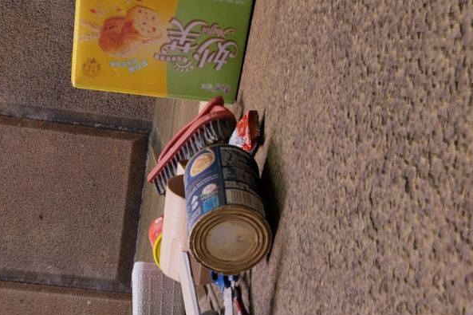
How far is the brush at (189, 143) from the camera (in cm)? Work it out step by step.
Opposite edges: (153, 184), (229, 110)
Physical size parallel to the image plane ≈ 13.3 cm
Size in pixels = √((229 - 153)² + (184 - 110)²) = 106 px
Focal length ≈ 730 px
Depth = focal length × physical size / size in pixels = 730 × 13.3 / 106 = 91.6 cm
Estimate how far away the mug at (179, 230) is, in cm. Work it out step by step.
Opposite edges: (180, 161), (206, 284)
Physical size parallel to the image plane ≈ 14.5 cm
Size in pixels = √((206 - 180)² + (284 - 161)²) = 126 px
Depth = focal length × physical size / size in pixels = 730 × 14.5 / 126 = 84.0 cm
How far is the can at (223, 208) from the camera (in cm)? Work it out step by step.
Opposite edges: (222, 143), (233, 274)
Physical size parallel to the image plane ≈ 12.2 cm
Size in pixels = √((233 - 222)² + (274 - 143)²) = 131 px
Depth = focal length × physical size / size in pixels = 730 × 12.2 / 131 = 68.0 cm
